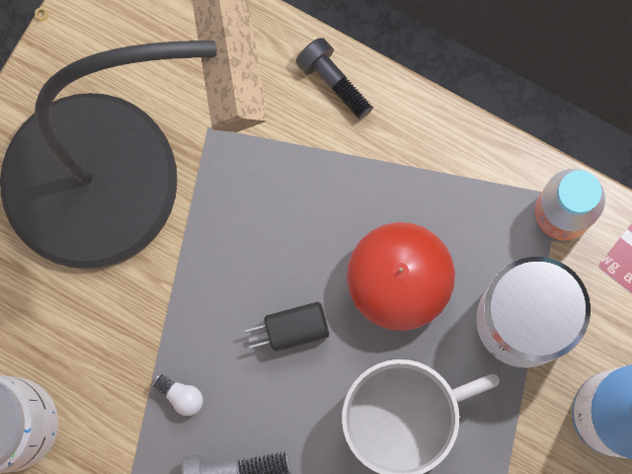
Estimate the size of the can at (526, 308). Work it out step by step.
Real span ~ 7.3 cm
Opposite edges: (490, 284), (577, 342)
Span in the image = sqrt((577 - 490)**2 + (342 - 284)**2) = 105 px
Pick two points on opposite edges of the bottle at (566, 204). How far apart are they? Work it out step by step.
Real span ~ 4.3 cm
Opposite edges: (547, 185), (589, 226)
Span in the image = sqrt((589 - 547)**2 + (226 - 185)**2) = 59 px
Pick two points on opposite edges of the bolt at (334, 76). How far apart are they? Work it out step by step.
Real span ~ 7.1 cm
Opposite edges: (305, 47), (370, 111)
Span in the image = sqrt((370 - 305)**2 + (111 - 47)**2) = 91 px
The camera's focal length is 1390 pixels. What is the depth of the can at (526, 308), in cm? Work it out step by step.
Depth = focal length * real span / span in the image = 1390 * 7.3 / 105 = 96.6 cm
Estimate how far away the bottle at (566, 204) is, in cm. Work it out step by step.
Depth = focal length * real span / span in the image = 1390 * 4.3 / 59 = 101.3 cm
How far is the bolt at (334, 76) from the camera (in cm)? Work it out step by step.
Depth = focal length * real span / span in the image = 1390 * 7.1 / 91 = 108.5 cm
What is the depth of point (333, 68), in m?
1.09
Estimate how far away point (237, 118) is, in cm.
79.4
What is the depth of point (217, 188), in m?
1.11
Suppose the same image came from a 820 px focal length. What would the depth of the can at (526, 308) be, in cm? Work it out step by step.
Depth = focal length * real span / span in the image = 820 * 7.3 / 105 = 57.0 cm
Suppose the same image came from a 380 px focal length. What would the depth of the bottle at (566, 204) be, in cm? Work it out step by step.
Depth = focal length * real span / span in the image = 380 * 4.3 / 59 = 27.7 cm
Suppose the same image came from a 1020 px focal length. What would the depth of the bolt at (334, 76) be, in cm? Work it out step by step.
Depth = focal length * real span / span in the image = 1020 * 7.1 / 91 = 79.6 cm
